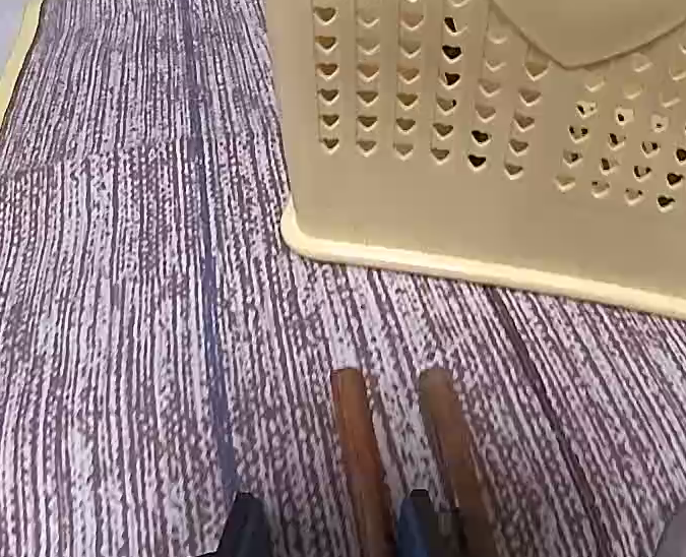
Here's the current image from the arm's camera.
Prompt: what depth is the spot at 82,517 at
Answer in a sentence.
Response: The spot at 82,517 is at a depth of 122 millimeters.

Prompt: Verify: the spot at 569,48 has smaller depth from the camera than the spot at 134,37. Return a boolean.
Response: True

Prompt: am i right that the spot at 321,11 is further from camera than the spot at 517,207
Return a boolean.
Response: False

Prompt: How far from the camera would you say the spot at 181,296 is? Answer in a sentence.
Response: The spot at 181,296 is at a depth of 166 millimeters.

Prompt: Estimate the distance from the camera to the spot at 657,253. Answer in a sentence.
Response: From the lens, the spot at 657,253 is about 150 millimeters away.

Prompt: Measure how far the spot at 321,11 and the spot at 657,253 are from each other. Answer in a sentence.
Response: The direct distance between the spot at 321,11 and the spot at 657,253 works out to 103 millimeters.

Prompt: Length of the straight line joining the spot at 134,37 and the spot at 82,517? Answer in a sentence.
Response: Between the spot at 134,37 and the spot at 82,517, the distance is 237 millimeters.

